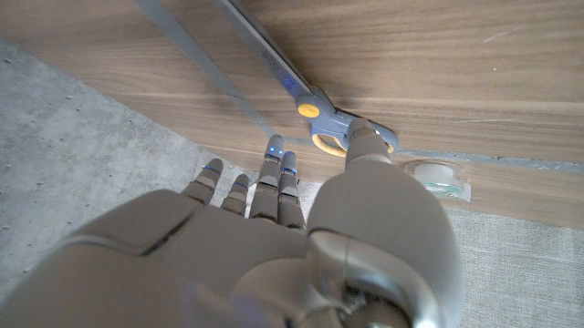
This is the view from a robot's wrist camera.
**what depth is pixel (474, 217) at**
about 40 cm

**What's the distance to pixel (411, 18) from the camera position?**
about 9 cm

**Work out how far pixel (161, 99) is from the camera's viewpoint.**
about 24 cm

**Pixel (505, 118) — depth?**
about 13 cm

**How far away does pixel (345, 54) sit from the point where this was shot?**
about 12 cm

**Next, the distance between pixel (411, 18) and pixel (474, 217).**
about 45 cm

**depth of pixel (474, 103)**
about 13 cm

